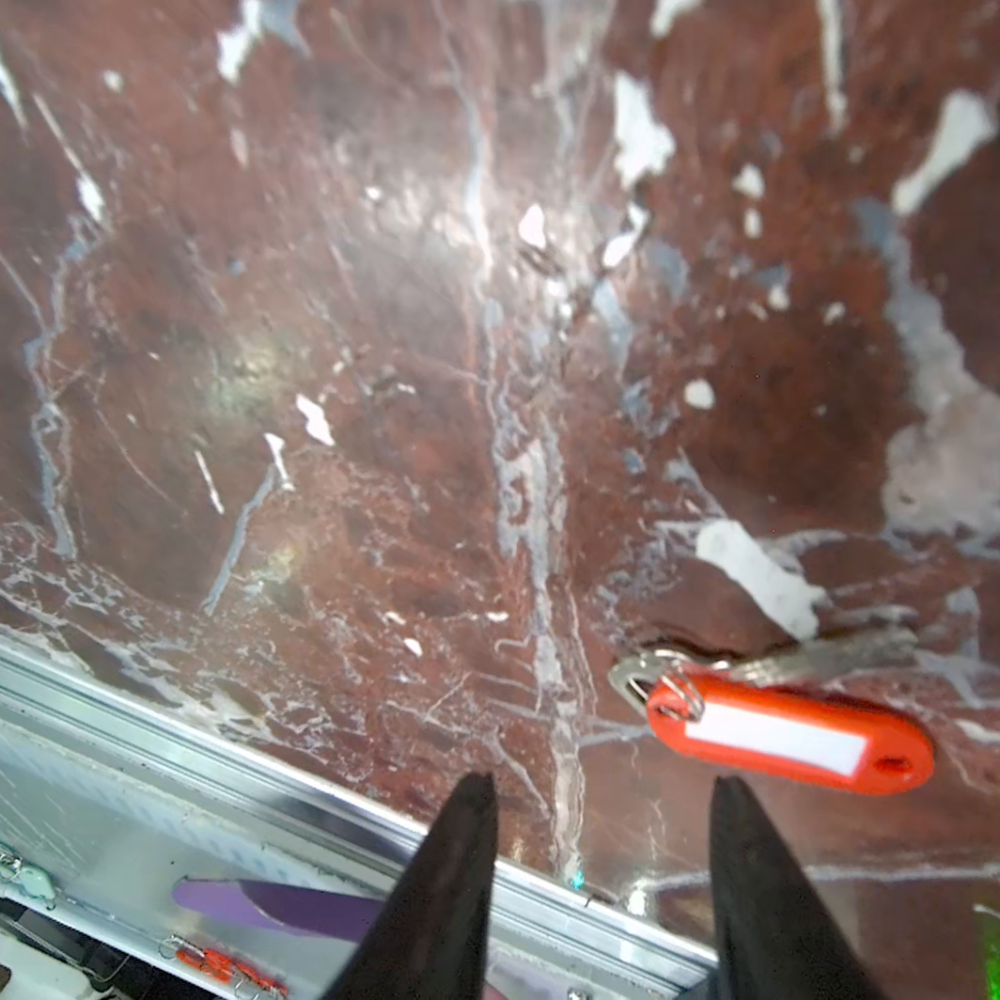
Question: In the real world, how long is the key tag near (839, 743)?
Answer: 2.2 inches

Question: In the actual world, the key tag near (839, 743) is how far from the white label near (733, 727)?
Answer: 0.7 inches

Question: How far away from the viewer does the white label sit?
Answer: 4.4 inches

